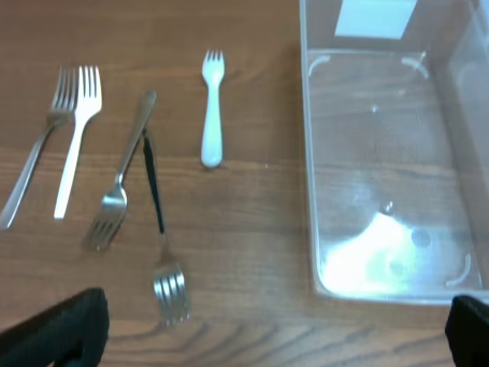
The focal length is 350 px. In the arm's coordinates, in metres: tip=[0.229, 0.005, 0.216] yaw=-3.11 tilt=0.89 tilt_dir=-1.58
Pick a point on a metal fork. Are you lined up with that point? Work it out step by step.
Metal fork: at (61, 107)
Going straight down, the gripper lands at: (264, 330)
Error right in the image ≈ -0.229 m
Error up in the image ≈ 0.223 m
Image right, in the arm's axes = (cos(yaw), sin(yaw)) = (cos(-3.11), sin(-3.11)) = (-1.000, -0.032)
Image up, in the arm's axes = (-sin(yaw), cos(yaw)) = (0.032, -1.000)
Move = error right * image right + error up * image up = -0.229 * (-1.000, -0.032) + 0.223 * (0.032, -1.000) = (0.236, -0.216) m
New position = tip + move = (0.229, 0.005) + (0.236, -0.216) = (0.465, -0.211) m
Distance to move = sqrt(0.236^2 + (-0.216)^2) = 0.320 m
Lined up (within 0.02 m)? 0.320 >= 0.02, so no
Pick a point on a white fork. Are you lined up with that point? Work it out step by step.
White fork: at (212, 67)
Going straight down, the gripper lands at: (264, 330)
Error right in the image ≈ -0.068 m
Error up in the image ≈ 0.284 m
Image right, in the arm's axes = (cos(yaw), sin(yaw)) = (cos(-3.11), sin(-3.11)) = (-1.000, -0.032)
Image up, in the arm's axes = (-sin(yaw), cos(yaw)) = (0.032, -1.000)
Move = error right * image right + error up * image up = -0.068 * (-1.000, -0.032) + 0.284 * (0.032, -1.000) = (0.077, -0.282) m
New position = tip + move = (0.229, 0.005) + (0.077, -0.282) = (0.306, -0.277) m
Distance to move = sqrt(0.077^2 + (-0.282)^2) = 0.292 m
Lined up (within 0.02 m)? 0.292 >= 0.02, so no
